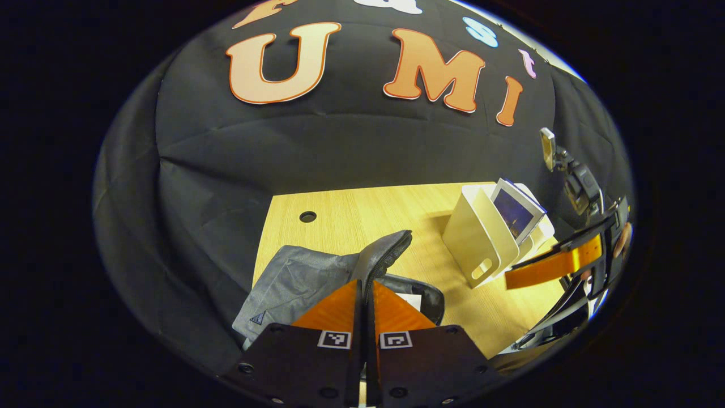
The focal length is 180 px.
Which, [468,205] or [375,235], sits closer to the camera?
[468,205]

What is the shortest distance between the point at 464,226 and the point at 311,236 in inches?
17.01

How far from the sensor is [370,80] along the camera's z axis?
1.286 ft

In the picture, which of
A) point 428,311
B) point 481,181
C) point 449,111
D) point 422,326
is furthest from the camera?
point 481,181

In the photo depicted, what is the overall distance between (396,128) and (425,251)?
44.8 cm

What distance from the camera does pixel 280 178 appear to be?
0.59 meters

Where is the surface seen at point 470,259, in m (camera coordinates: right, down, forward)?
(0.287, 0.151, 0.396)

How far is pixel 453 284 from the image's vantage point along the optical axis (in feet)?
1.31

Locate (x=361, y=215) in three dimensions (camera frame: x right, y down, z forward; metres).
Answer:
(-0.001, 0.023, 0.599)

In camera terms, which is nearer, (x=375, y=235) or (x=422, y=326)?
(x=422, y=326)

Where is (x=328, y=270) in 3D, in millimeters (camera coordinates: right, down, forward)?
(-75, 157, 385)

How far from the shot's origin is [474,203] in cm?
45.3

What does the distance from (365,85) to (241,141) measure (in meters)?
0.43

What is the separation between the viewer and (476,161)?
2.279ft

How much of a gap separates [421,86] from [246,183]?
0.70 m

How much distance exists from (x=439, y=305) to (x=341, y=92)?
65.3cm

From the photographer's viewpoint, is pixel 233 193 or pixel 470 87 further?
pixel 233 193

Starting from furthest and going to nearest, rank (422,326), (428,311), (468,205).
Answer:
1. (468,205)
2. (428,311)
3. (422,326)

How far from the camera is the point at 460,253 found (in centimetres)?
44.4

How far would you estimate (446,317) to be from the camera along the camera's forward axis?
32.4 cm

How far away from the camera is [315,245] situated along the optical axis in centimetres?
49.3

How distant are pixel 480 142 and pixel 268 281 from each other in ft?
3.02

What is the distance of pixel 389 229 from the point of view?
1.818ft
